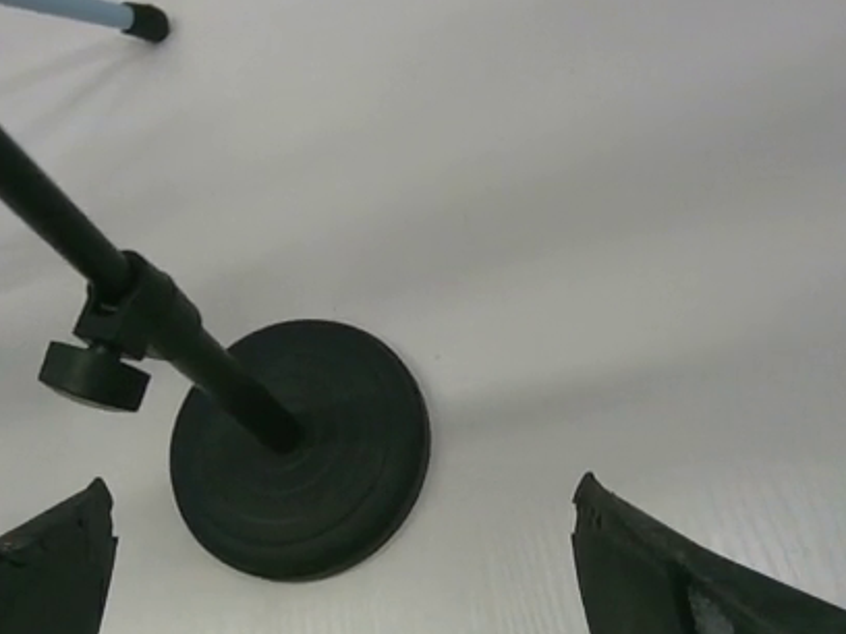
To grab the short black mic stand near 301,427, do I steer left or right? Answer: Left
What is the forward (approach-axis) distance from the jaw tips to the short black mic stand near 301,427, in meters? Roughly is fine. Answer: 0.13 meters
